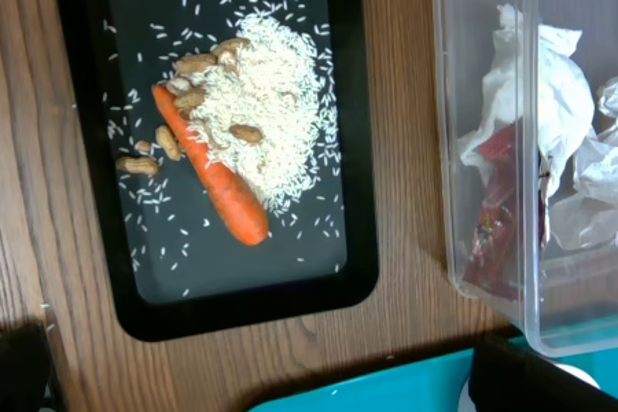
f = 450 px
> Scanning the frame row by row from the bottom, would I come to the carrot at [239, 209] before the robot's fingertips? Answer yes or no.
no
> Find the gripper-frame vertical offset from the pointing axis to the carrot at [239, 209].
down: 74 mm
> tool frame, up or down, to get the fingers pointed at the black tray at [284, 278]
down
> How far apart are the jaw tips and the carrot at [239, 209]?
217 mm
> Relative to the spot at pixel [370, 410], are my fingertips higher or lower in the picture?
higher
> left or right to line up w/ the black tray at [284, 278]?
right
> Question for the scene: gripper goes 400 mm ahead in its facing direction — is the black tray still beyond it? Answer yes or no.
no
